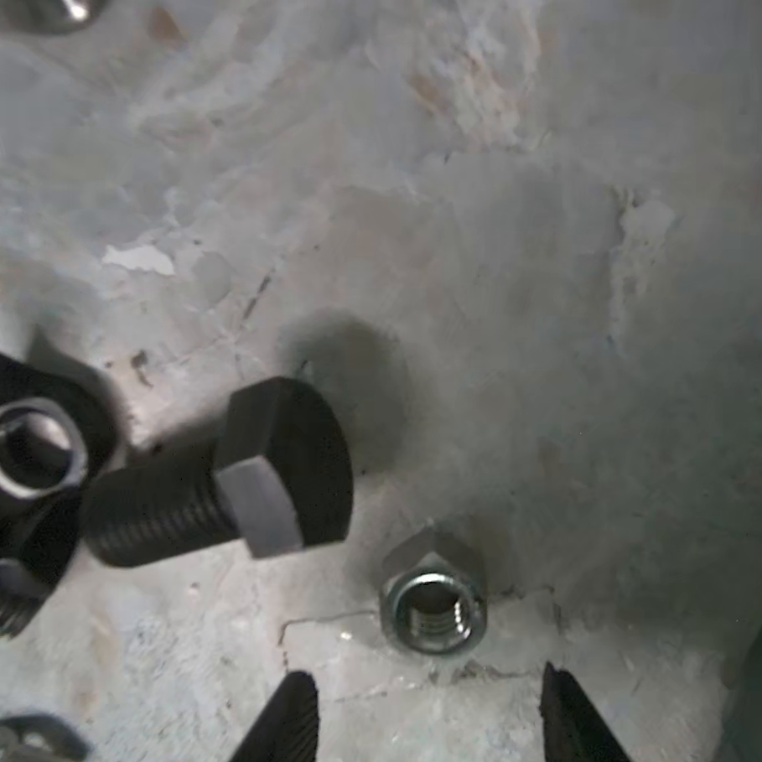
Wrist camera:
Input: Along the horizontal axis of the image, is the black bolt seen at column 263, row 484 left or right of the silver nut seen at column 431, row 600? Return JSON.
Output: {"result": "left"}
Input: In the picture, does the path from the silver nut to the black bolt go down or up? Return JSON.
Output: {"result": "up"}
Input: Please say whether the silver nut is narrow enough for gripper fingers that open to 0.043 m. Return JSON.
Output: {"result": true}
